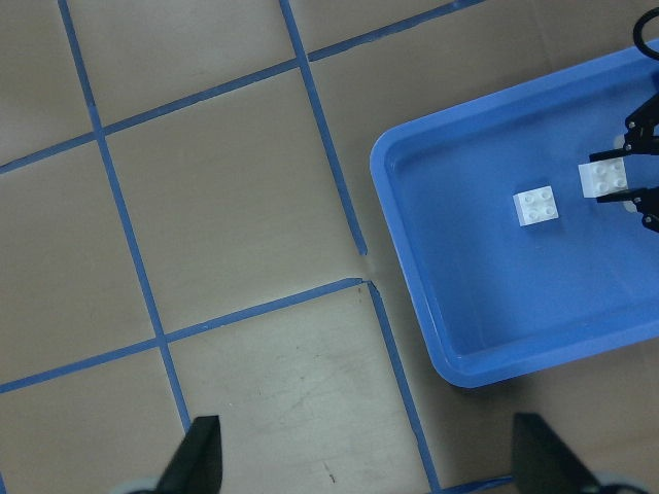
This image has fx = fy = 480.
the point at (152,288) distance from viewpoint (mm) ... 530
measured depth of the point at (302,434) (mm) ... 514
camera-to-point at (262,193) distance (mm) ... 515
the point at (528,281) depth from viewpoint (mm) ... 487
